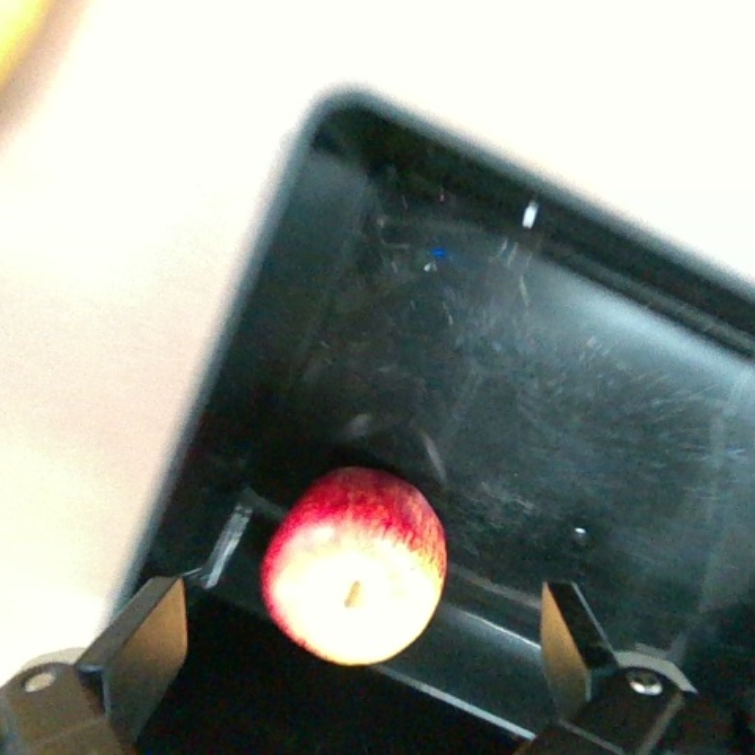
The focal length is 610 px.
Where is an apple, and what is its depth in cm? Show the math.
Position in the image: (356, 563)
Edges: (314, 652), (401, 479)
Apparent size = sqrt((401 - 314)**2 + (652 - 479)**2) = 194 px
Actual size ~ 7.4 cm
Depth = focal length * actual size / apparent size = 610 * 7.4 / 194 = 23.3 cm
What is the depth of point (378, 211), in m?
0.253
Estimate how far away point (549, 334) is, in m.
0.259
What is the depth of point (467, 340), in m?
0.263
